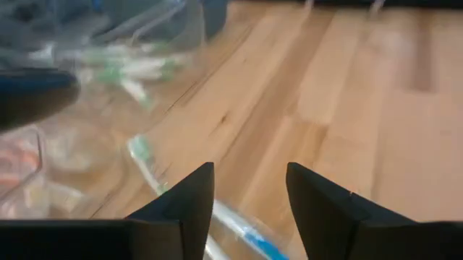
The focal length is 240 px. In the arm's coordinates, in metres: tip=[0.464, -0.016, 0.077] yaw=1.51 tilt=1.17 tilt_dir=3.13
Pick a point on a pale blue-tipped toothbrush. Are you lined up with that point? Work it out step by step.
Pale blue-tipped toothbrush: at (246, 230)
Going straight down, the gripper lands at: (260, 242)
Error right in the picture ≈ -0.010 m
Error up in the picture ≈ 0.008 m
Picture right, in the arm's axes = (cos(yaw), sin(yaw)) = (cos(1.51), sin(1.51)) = (0.061, 0.998)
Picture up, in the arm's axes = (-sin(yaw), cos(yaw)) = (-0.998, 0.061)
Move = error right · picture right + error up · picture up = -0.010 · (0.061, 0.998) + 0.008 · (-0.998, 0.061) = (-0.009, -0.009) m
Goal = tip + move = (0.464, -0.016) + (-0.009, -0.009) = (0.455, -0.025) m
Distance to move = √((-0.009)² + (-0.009)²) = 0.013 m
Lined up (within 0.02 m)? 0.013 < 0.02, so yes
